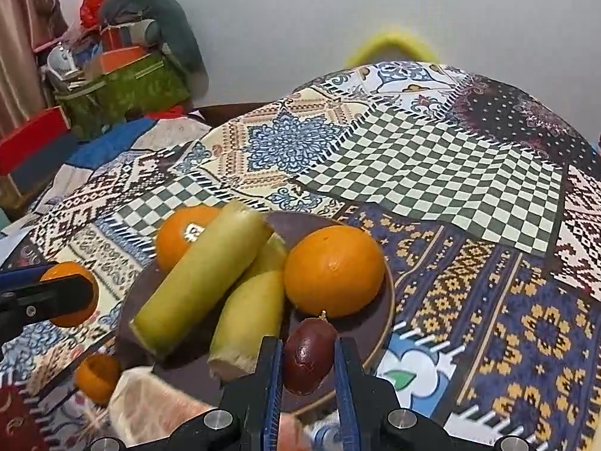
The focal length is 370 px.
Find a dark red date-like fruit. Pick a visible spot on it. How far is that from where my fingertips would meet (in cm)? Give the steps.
Where the fingertips would meet: at (307, 362), depth ≈ 12.9 cm
Dark red date-like fruit: at (309, 348), depth ≈ 12.0 cm
Forward = object depth − fingertip depth = 12.0 − 12.9 = -0.9 cm
Right of the fingertips ≈ 0.1 cm
Down from the fingertips ≈ -0.7 cm
Straight-line distance = √(forward² + right² + down²) = √((-0.9)² + 0.1² + (-0.7)²) = 1.1 cm
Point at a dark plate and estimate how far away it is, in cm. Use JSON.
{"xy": [183, 369], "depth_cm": 21.9}
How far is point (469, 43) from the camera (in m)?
1.044
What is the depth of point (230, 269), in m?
0.214
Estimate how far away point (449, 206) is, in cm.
31.8
